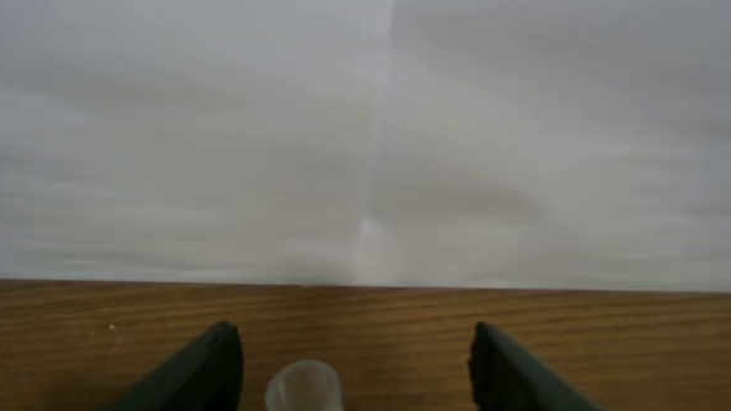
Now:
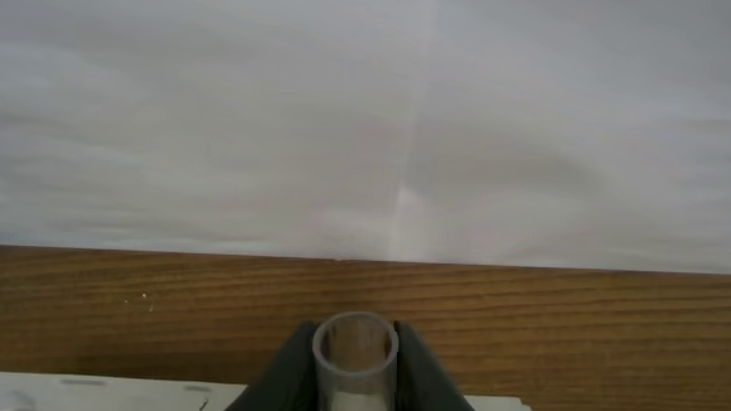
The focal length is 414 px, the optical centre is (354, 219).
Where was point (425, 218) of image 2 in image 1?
[388, 246]
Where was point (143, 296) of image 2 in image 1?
[110, 328]
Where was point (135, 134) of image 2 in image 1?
[104, 170]
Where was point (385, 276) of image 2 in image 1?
[350, 301]
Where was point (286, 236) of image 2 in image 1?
[255, 264]
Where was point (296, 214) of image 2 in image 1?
[264, 244]
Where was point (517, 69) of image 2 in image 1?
[467, 112]
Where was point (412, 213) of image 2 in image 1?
[375, 241]
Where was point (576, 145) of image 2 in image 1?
[524, 178]
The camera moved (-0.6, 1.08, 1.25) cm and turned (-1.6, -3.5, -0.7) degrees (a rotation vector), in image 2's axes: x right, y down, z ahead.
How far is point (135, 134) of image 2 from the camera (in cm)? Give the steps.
Match in image 1: (104, 170)
Lens distortion: small
Without the rotation = (104, 170) rotated by (1.6, 3.5, 0.7) degrees = (137, 157)
Disparity in y = 157 - 134 = 23 px
Pixels from centre = 157 - 219 = -62 px
Depth = (focal length * move down - pixels from centre * move ahead) / disparity = (414 * 1.08 - (-62) * 1.25) / 23 = (447.12 - (-77.5)) / 23 = 524.62 / 23 = 22.8 cm
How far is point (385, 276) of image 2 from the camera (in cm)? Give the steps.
Match in image 1: (350, 301)
Lens distortion: small
Without the rotation = (350, 301) rotated by (1.6, 3.5, 0.7) degrees = (374, 289)
Disparity in y = 289 - 276 = 13 px
Pixels from centre = 289 - 219 = 70 px
Depth = (focal length * move down - pixels from centre * move ahead) / disparity = (414 * 1.08 - 70 * 1.25) / 13 = (447.12 - 87.5) / 13 = 359.62 / 13 = 27.7 cm
